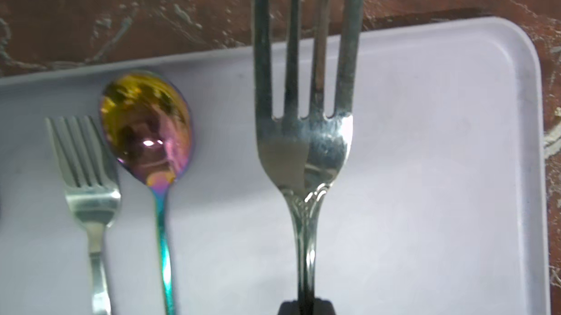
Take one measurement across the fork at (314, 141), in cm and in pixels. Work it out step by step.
Real size ≈ 2.7 cm
Endpoints: (256, 138), (350, 144)
Size in pixels = √((350 − 256)² + (144 − 138)²) = 94 px
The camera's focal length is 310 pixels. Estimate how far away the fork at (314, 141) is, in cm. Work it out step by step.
Depth = focal length × real size ÷ size in pixels = 310 × 2.7 ÷ 94 = 8.9 cm
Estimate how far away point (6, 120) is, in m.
0.142
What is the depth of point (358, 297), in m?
0.187
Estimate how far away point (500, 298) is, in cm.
20.9
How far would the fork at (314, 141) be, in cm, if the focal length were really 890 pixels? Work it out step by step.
Depth = focal length × real size ÷ size in pixels = 890 × 2.7 ÷ 94 = 25.6 cm
